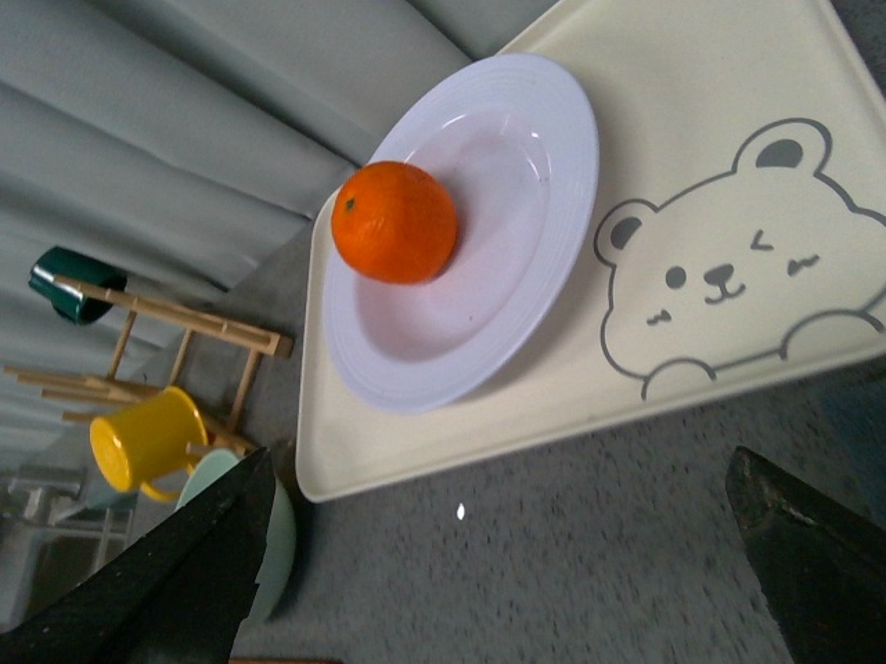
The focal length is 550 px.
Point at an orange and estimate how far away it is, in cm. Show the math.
Position in the image: (393, 222)
Edge pixels: (335, 205), (457, 241)
Size in pixels = sqrt((457 - 335)^2 + (241 - 205)^2) = 127 px
True size: about 7.8 cm
Distance = focal length * true size / size in pixels = 550 * 7.8 / 127 = 33.8 cm
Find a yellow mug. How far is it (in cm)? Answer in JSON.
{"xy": [146, 439], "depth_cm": 46.8}
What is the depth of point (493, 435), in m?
0.29
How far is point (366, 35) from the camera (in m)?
0.36
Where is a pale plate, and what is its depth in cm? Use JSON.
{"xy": [526, 209], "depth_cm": 32.0}
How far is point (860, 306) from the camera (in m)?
0.18
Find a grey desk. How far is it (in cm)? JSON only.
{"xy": [582, 554], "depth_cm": 23.7}
